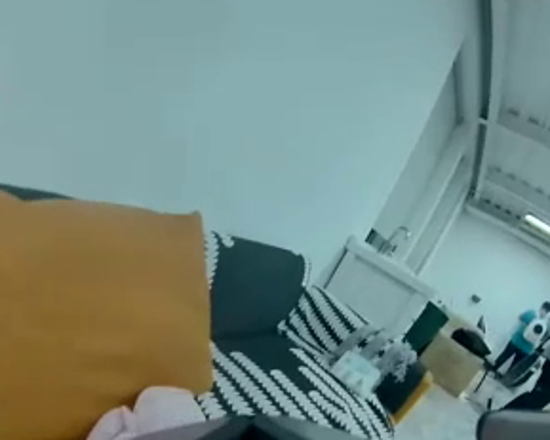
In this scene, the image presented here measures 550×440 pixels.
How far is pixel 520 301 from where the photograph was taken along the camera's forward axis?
4.044 m

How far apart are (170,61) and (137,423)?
60.2cm

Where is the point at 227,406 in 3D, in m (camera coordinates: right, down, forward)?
(-0.094, 0.376, 0.497)

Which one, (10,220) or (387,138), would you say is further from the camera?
(387,138)

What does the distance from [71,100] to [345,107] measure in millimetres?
826

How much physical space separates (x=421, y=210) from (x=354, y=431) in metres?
2.700

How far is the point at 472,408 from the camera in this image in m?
2.083

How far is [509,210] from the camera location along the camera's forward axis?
4488 millimetres

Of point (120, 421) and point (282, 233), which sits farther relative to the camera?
point (282, 233)

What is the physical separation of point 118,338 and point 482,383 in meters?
4.387

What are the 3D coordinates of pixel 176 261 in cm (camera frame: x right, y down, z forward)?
(-16.9, 6.9, 46.8)

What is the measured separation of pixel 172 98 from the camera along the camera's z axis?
54.1 centimetres

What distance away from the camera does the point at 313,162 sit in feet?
3.182

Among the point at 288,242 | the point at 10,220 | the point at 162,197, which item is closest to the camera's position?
the point at 10,220

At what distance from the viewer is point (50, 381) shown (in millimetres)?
243

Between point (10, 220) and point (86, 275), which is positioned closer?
point (10, 220)

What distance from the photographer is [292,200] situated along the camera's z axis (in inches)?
38.03

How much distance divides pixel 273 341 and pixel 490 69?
301.5 cm

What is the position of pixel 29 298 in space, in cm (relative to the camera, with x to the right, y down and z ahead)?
(-27.6, 7.7, 25.0)

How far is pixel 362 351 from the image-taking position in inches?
34.85

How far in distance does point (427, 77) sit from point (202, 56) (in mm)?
1313

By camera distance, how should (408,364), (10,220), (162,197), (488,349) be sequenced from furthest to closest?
(488,349) → (408,364) → (162,197) → (10,220)

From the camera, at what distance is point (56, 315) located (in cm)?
27.1
